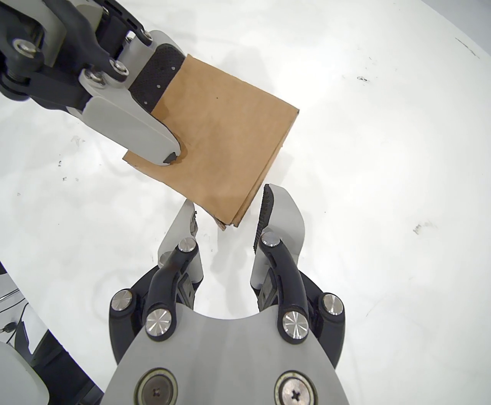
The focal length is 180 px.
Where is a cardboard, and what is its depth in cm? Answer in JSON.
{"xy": [231, 128], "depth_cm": 10.9}
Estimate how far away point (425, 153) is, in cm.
16.5
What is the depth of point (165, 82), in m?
0.133
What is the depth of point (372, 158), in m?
0.171
